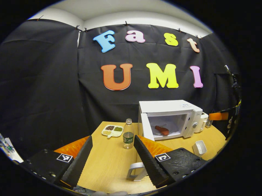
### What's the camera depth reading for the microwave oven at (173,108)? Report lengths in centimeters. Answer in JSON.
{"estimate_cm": 45.9}

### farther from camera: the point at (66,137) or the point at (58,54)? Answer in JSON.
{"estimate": "point at (66,137)"}

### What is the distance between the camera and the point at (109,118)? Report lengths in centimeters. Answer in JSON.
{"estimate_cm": 83.1}

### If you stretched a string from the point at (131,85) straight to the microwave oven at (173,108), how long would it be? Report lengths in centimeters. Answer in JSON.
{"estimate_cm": 47.5}

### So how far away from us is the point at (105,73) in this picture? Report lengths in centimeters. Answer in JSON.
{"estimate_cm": 78.6}

